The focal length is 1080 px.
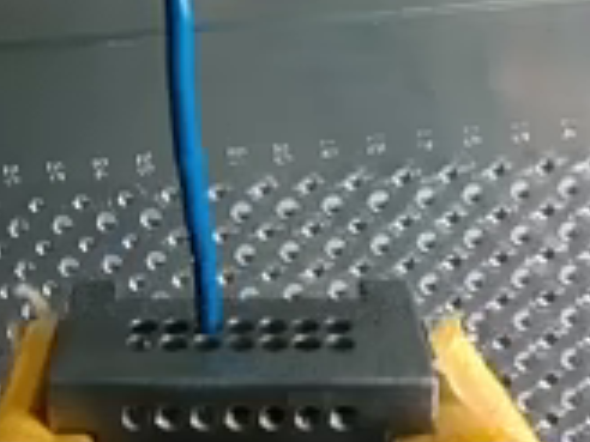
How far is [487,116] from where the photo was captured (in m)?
0.460

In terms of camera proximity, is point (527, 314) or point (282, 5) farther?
point (527, 314)

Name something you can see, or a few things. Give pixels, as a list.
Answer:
- thin blue cable (178, 30)

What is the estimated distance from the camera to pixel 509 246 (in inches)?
18.80

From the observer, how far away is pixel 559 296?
1.590 feet

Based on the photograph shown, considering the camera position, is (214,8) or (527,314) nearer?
(214,8)

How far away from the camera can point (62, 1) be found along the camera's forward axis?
0.444 metres

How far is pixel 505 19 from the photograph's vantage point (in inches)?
17.60

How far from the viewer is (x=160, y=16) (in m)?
0.446

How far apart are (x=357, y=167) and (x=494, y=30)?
0.260ft

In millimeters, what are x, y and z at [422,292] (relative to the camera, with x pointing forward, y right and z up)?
(484, 56, -32)

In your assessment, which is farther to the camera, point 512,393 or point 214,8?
point 512,393

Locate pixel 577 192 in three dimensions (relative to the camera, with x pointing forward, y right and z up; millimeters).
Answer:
(470, 120, 12)

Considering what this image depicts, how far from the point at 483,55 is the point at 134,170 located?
0.508ft

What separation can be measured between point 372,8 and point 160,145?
106mm

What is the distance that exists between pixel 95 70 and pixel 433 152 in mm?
148

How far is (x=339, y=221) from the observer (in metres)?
0.474

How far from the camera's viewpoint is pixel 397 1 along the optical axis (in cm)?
44.4
